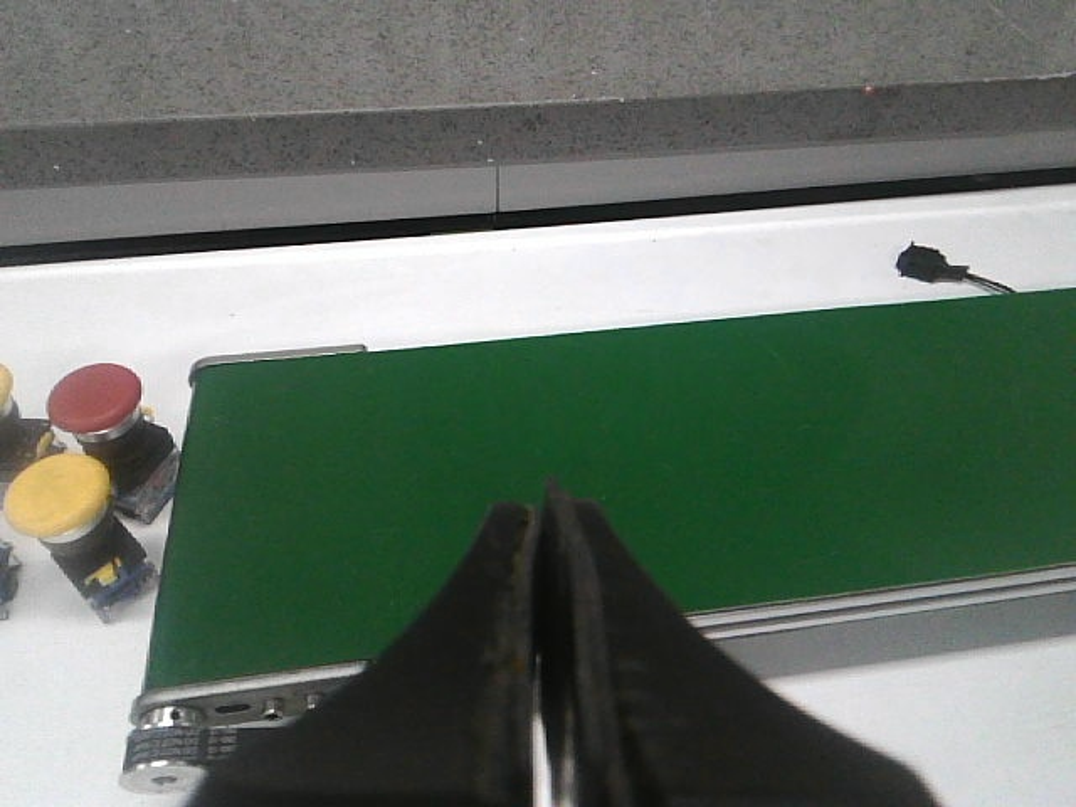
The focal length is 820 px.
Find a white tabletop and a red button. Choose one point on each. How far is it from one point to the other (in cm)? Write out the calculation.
White tabletop: at (506, 286), depth ≈ 52.4 cm
Red button: at (100, 412), depth ≈ 35.3 cm
Offset across the image ≈ 18.0 cm
Depth offset = 52.4 − 35.3 = 17.1 cm
Straight-line distance = √(offset across the image² + depth offset²) = √(18.0² + 17.1²) = 24.8 cm
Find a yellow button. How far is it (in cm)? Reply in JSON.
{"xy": [66, 513], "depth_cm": 31.9}
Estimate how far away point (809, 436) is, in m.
0.362
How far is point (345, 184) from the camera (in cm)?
52.5
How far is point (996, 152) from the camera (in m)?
0.589
